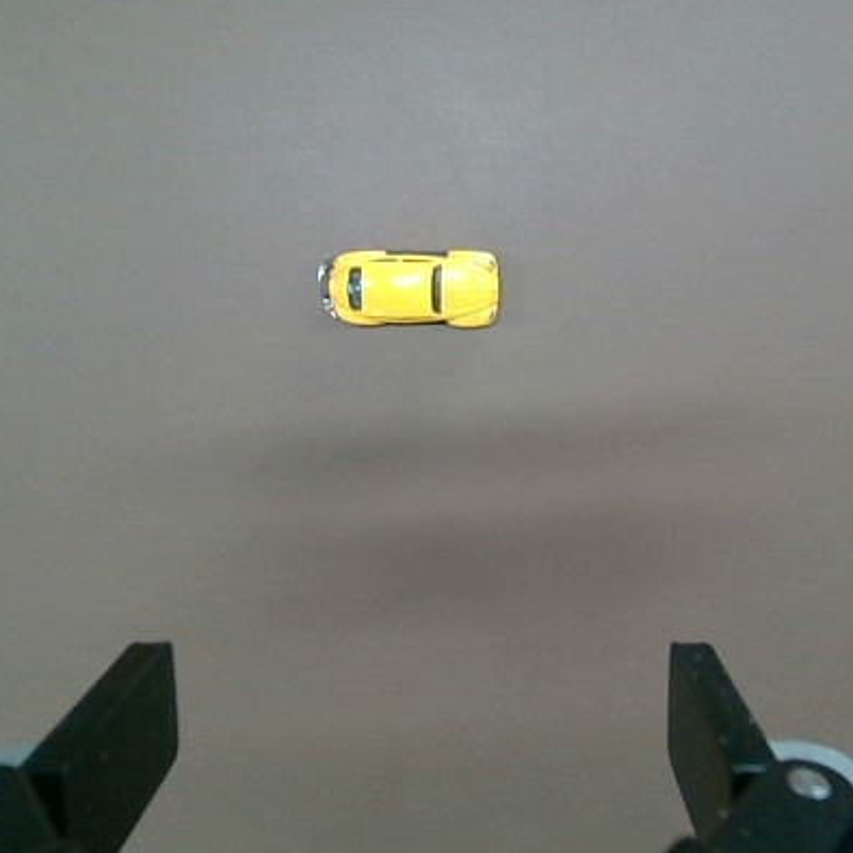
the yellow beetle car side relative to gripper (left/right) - left
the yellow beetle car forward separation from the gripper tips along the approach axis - 35 centimetres
